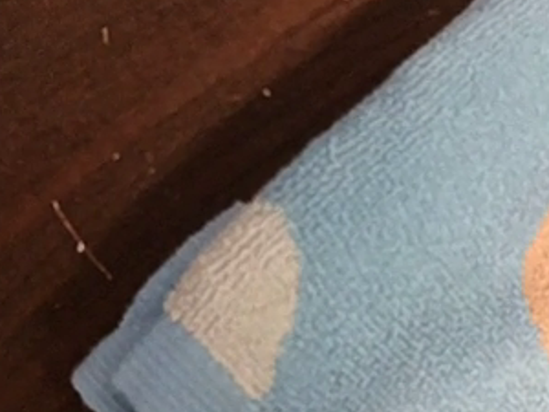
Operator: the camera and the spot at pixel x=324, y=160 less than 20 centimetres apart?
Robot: Yep.
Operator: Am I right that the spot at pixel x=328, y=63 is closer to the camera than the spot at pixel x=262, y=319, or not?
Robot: Nope.
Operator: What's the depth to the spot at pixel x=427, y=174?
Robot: About 11.0 centimetres.
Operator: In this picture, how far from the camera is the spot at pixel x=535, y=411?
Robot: About 11.4 centimetres.
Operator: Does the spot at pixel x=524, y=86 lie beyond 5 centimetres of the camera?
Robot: Yep.
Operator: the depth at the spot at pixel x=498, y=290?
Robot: About 11.3 centimetres.
